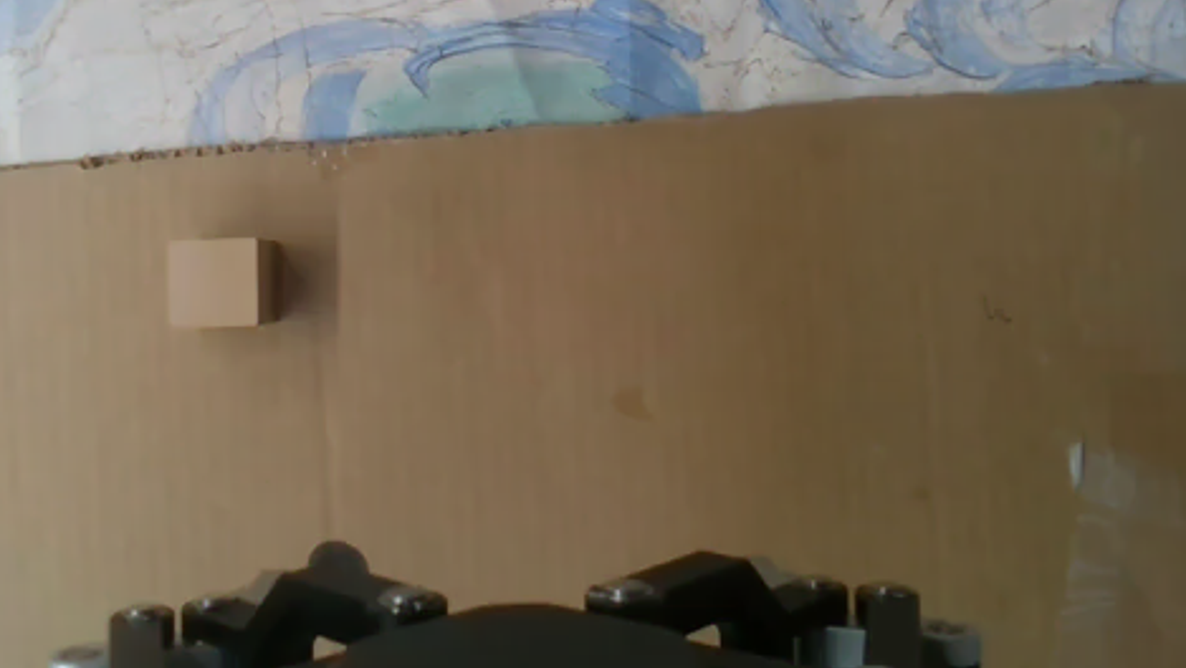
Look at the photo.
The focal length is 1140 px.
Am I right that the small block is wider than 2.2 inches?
No.

